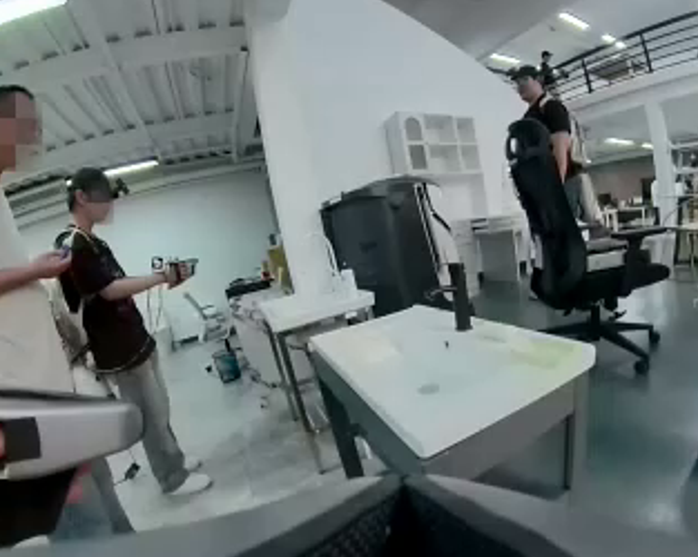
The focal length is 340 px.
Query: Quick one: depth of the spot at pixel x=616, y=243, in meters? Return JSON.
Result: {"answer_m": 1.224}
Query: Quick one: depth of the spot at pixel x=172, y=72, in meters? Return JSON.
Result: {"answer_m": 2.737}
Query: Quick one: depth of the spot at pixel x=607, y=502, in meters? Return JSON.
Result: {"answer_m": 0.587}
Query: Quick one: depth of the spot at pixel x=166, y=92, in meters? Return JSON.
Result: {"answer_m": 3.041}
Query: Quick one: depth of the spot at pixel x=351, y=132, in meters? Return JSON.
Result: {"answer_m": 2.985}
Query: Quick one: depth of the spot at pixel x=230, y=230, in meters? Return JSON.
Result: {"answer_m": 4.951}
